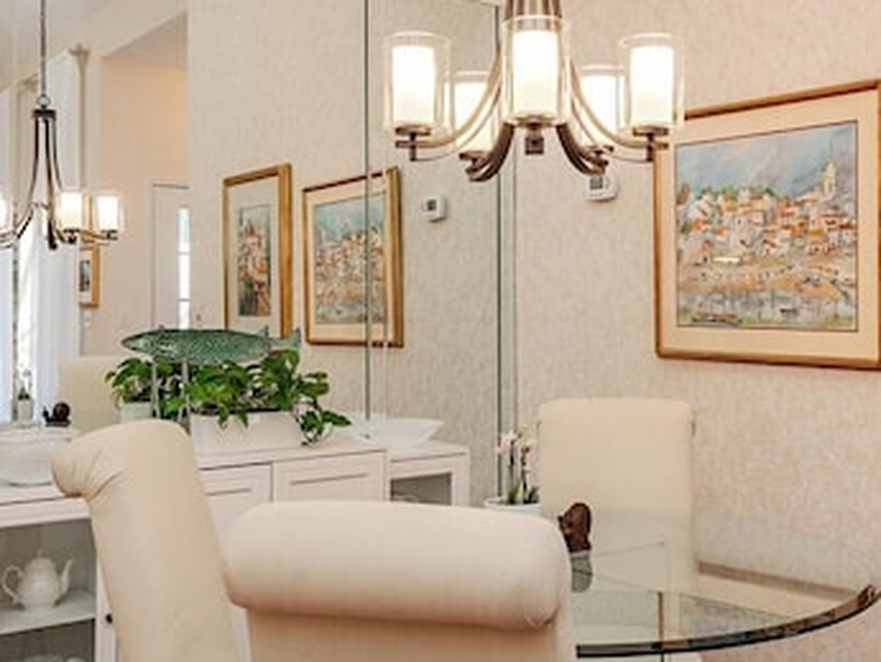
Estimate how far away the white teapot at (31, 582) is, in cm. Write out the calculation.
Opposite edges: (0, 582), (70, 582)
Physical span ≈ 17.6 cm
Span in the image = 70 - 0 = 70 px
Focal length ≈ 1070 px
Depth = focal length × physical span / span in the image = 1070 × 17.6 / 70 = 269.0 cm
